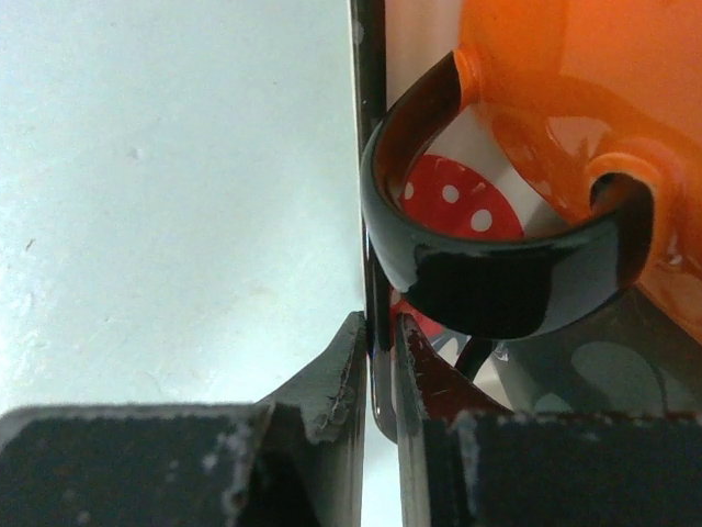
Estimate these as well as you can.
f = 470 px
Seen from the camera, the orange cup @ [681, 165] lies at a depth of 0.067 meters.
Taking depth into account, the orange cup @ [681, 165] and the surface at [24, 120] are 0.124 meters apart.
From the viewpoint, the surface at [117, 359] is farther than the surface at [24, 120] by approximately 0.043 meters.
Measured from the camera, the surface at [346, 299] sits behind the surface at [483, 77] by 0.055 meters.
The camera depth at the surface at [205, 157] is 0.116 meters.
In camera coordinates, the surface at [93, 202] has a depth of 0.116 meters.
From where the picture was taken, the surface at [259, 163] is about 0.120 meters away.
